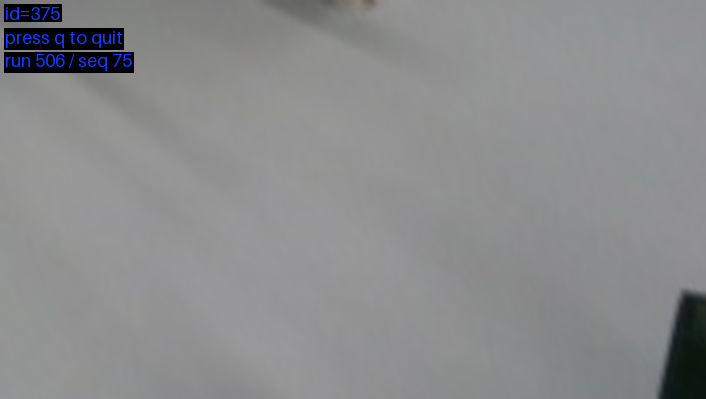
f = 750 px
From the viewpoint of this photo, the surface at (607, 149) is 0.209 m away.
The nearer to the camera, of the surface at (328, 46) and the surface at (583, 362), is the surface at (583, 362).
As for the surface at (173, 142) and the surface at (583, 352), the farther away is the surface at (173, 142).
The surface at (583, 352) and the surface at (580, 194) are 0.045 m apart.
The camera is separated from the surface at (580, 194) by 0.201 m.
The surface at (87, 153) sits 0.246 m from the camera.
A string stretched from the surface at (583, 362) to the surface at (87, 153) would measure 0.166 m.
